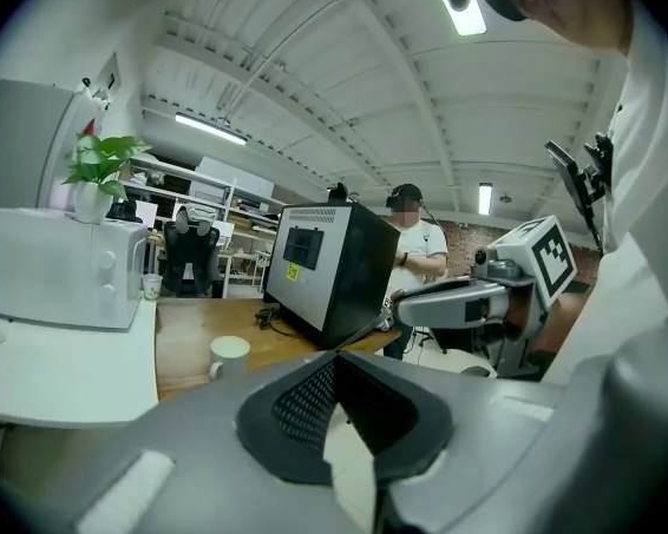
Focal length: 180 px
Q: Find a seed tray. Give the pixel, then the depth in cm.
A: can't see any seed tray
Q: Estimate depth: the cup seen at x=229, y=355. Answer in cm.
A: 30
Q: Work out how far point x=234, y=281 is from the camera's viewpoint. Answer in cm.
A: 339
